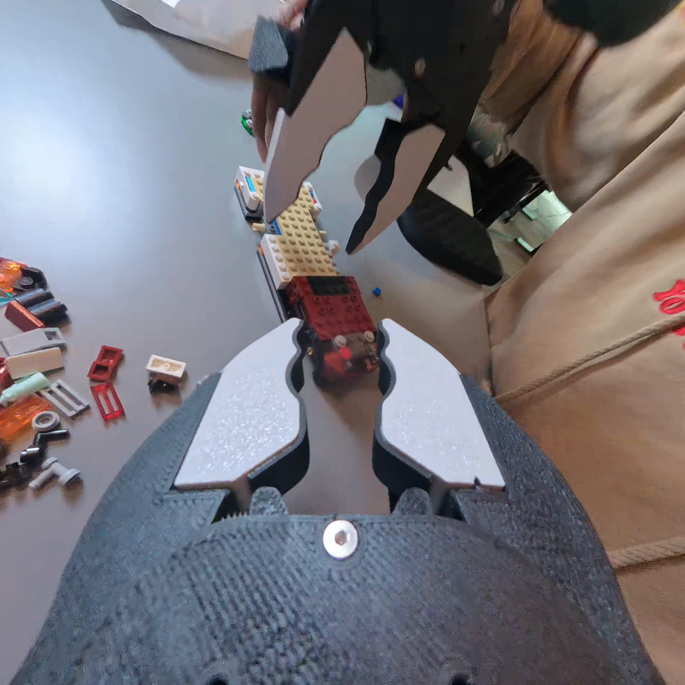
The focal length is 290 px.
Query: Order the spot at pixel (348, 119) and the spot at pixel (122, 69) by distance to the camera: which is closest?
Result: The spot at pixel (348, 119)
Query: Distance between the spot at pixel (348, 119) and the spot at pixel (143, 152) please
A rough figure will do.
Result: Around 16 centimetres
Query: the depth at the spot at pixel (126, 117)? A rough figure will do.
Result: Around 21 centimetres
